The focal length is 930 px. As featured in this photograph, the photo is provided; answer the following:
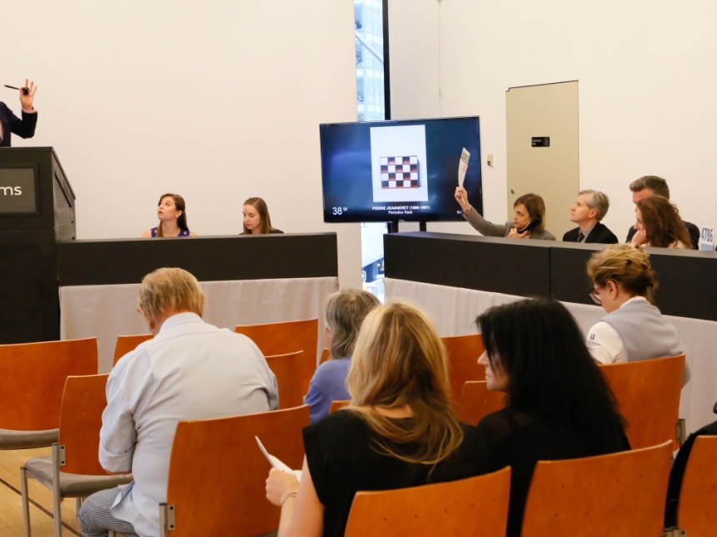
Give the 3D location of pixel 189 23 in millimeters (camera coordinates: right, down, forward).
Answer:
(-1567, -2277, 8599)

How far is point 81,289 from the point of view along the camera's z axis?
6049 millimetres

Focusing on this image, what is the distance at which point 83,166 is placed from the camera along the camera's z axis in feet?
27.2

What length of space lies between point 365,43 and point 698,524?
842 cm

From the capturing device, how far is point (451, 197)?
687 centimetres

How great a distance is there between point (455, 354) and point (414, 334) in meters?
1.75

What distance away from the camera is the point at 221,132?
344 inches

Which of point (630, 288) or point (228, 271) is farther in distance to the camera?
point (228, 271)

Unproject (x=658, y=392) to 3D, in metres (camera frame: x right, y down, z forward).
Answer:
(0.98, 0.40, 3.04)

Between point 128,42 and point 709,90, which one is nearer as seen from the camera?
point 709,90

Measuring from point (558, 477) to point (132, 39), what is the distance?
7306mm

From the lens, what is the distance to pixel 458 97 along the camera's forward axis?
31.2 feet

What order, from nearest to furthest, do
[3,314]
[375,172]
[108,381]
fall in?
1. [108,381]
2. [3,314]
3. [375,172]

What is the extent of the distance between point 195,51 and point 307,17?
1143 mm

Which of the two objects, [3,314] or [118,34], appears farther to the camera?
[118,34]

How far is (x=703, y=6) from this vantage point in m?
6.92

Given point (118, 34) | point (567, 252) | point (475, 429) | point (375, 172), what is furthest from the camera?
point (118, 34)

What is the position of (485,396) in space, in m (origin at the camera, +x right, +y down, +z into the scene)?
(0.39, 0.39, 2.87)

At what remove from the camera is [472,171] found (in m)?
6.73

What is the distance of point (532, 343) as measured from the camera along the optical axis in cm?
215

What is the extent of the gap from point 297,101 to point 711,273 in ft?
18.5

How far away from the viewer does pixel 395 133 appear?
23.0ft

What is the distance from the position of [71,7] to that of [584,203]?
5.07 meters
